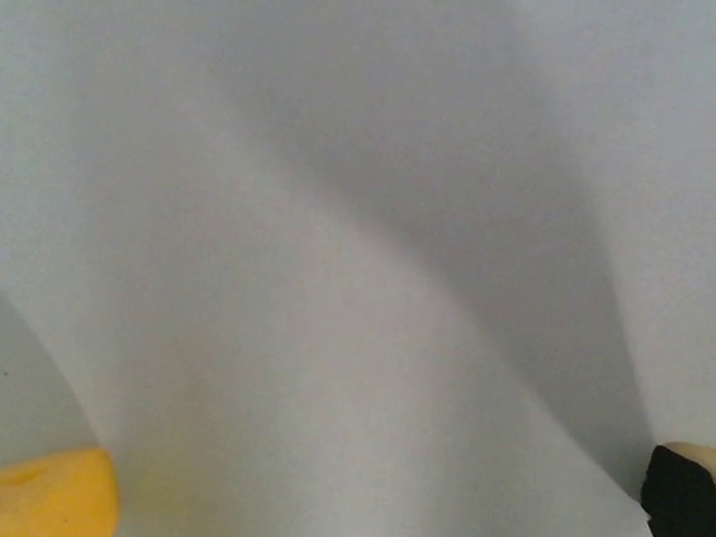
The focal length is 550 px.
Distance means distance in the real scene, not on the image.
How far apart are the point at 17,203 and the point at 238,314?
40mm

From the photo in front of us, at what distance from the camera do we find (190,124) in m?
0.089

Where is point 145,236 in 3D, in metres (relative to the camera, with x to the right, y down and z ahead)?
(-0.034, -0.005, 0.091)

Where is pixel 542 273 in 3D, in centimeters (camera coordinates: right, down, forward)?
(3.0, 0.1, 8.8)

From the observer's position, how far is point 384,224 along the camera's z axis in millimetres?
88

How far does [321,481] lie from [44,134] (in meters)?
0.072

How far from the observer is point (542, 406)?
0.090 m

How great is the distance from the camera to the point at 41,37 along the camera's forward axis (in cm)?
8.8

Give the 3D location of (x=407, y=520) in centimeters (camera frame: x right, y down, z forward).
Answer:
(0.8, 4.3, 9.3)

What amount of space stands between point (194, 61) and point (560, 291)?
0.069 meters

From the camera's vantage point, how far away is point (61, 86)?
0.089 m

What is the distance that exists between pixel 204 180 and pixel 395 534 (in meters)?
0.067

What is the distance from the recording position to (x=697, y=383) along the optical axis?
8.8 centimetres

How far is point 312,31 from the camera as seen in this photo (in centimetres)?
8.6

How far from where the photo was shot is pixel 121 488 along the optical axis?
0.309 feet

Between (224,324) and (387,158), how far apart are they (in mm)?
38

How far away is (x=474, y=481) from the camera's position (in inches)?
3.60

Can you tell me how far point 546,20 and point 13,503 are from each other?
104 millimetres
